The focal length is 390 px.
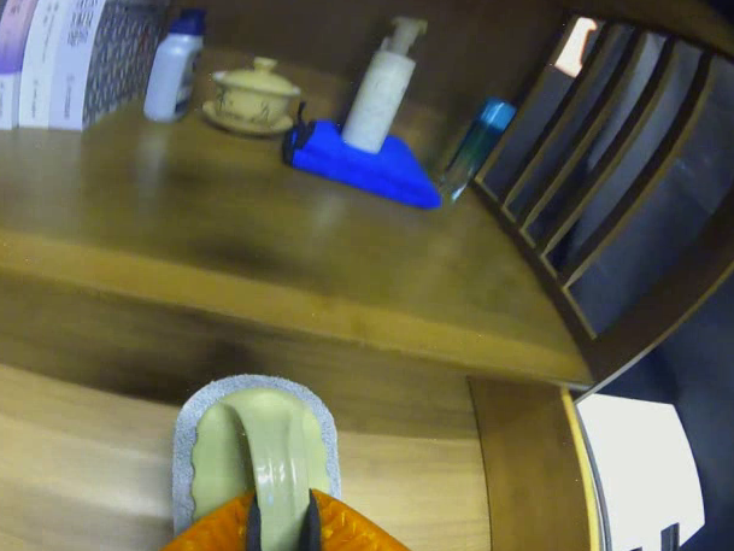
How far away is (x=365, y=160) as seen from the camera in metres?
0.341

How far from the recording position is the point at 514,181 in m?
0.427

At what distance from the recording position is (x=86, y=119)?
0.246 m

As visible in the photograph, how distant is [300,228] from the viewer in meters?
0.244

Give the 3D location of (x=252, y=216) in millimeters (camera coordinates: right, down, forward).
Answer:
(-69, -43, 235)

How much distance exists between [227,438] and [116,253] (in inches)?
4.52

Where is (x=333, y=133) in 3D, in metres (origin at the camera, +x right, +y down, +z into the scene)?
(-0.028, -0.172, 0.391)

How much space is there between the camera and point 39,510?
0.126 m

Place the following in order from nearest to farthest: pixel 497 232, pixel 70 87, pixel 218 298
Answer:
1. pixel 218 298
2. pixel 70 87
3. pixel 497 232

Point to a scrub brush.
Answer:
(259, 456)

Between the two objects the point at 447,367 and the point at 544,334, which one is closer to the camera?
the point at 447,367

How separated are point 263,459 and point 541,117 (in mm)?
488

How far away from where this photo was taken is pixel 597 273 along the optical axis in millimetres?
306

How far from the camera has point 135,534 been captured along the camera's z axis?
0.489 feet

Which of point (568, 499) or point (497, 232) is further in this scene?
point (497, 232)

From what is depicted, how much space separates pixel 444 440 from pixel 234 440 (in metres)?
0.233

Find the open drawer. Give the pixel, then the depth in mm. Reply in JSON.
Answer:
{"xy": [9, 458], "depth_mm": 139}

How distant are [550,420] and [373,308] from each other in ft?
0.593

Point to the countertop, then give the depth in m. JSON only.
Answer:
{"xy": [177, 229], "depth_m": 0.196}

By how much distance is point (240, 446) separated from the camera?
0.129 m
